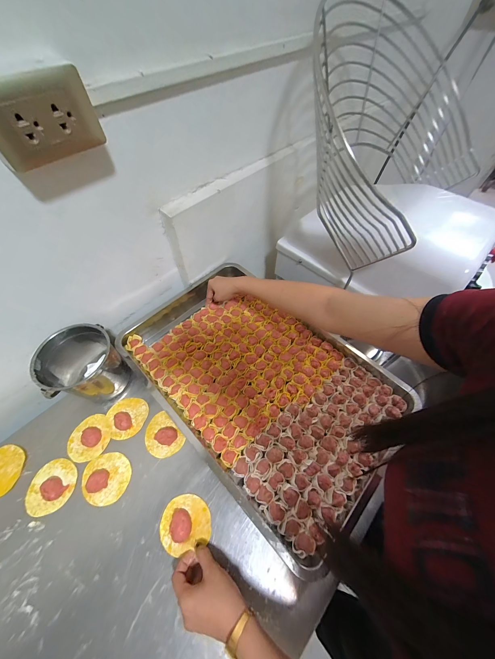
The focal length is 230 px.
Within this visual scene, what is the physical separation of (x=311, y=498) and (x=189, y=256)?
551 millimetres

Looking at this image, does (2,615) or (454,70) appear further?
(454,70)

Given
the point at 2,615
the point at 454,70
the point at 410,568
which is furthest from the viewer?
the point at 454,70

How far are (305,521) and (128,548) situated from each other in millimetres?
292

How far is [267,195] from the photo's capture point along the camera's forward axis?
638 millimetres

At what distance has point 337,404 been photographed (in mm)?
486

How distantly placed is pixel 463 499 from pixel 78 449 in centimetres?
57.4

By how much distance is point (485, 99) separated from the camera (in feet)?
2.122

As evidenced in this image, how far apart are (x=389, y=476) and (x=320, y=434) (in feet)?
0.740

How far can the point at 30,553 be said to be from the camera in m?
0.373

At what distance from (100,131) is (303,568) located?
2.206 ft

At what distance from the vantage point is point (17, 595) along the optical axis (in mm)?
348

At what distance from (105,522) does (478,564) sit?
1.631ft

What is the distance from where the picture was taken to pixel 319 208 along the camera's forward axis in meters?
0.514

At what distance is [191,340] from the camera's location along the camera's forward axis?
1.827 ft

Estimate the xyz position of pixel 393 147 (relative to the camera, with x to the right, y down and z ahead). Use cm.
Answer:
(40.4, -50.4, 64.8)

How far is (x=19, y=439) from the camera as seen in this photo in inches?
18.46

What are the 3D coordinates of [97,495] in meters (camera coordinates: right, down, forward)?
(-0.268, 0.296, 0.418)

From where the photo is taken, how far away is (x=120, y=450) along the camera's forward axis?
0.459 m

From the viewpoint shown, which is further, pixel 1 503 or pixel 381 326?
pixel 1 503

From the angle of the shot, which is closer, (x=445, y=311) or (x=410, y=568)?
(x=410, y=568)

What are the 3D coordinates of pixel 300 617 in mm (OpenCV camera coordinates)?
(79, 427, 346)

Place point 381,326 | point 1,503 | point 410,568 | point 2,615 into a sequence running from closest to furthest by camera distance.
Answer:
point 410,568, point 381,326, point 2,615, point 1,503
